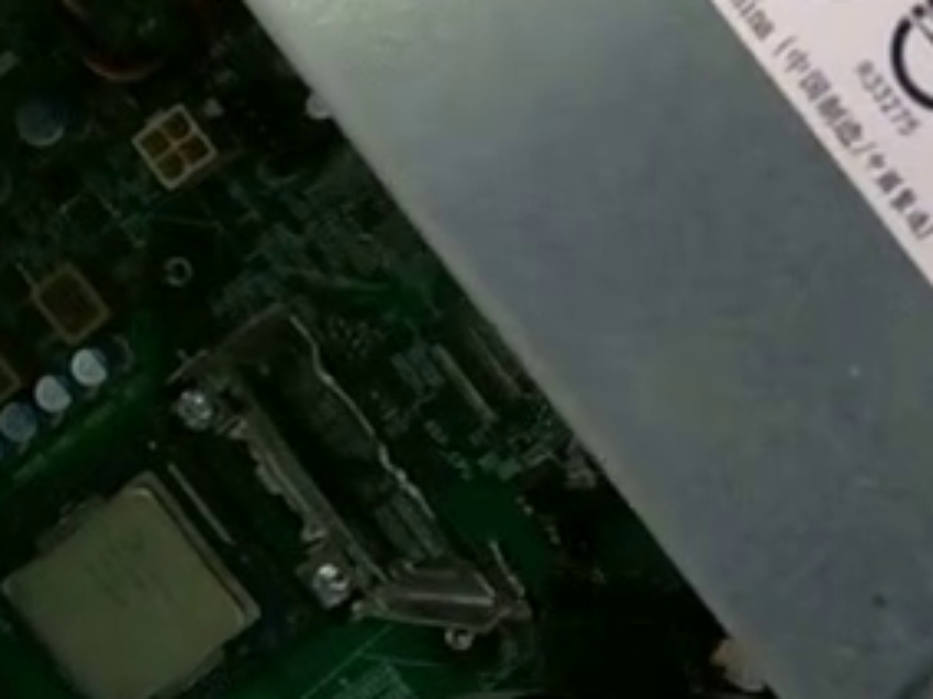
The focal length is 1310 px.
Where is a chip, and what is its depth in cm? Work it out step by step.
Location: (126, 598)
Endpoints: (69, 519), (194, 685)
Size in the image = √((194 - 69)² + (685 - 519)²) = 208 px
Physical size ≈ 3.4 cm
Depth = focal length · physical size / size in the image = 1310 · 3.4 / 208 = 21.4 cm
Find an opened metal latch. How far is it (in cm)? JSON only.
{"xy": [324, 492], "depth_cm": 21.3}
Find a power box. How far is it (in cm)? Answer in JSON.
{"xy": [815, 60], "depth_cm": 6.5}
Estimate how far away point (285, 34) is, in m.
0.066
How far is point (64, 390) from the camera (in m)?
0.207
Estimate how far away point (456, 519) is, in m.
0.213
